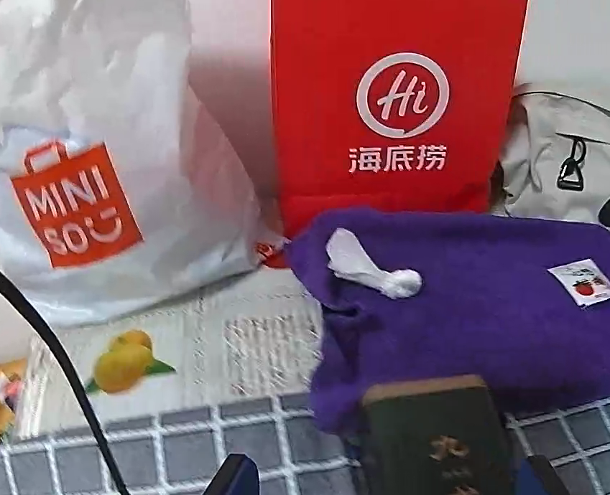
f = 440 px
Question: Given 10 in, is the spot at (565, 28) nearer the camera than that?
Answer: no

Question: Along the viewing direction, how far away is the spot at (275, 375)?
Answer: 12.9 in

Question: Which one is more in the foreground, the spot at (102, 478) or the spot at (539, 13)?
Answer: the spot at (102, 478)

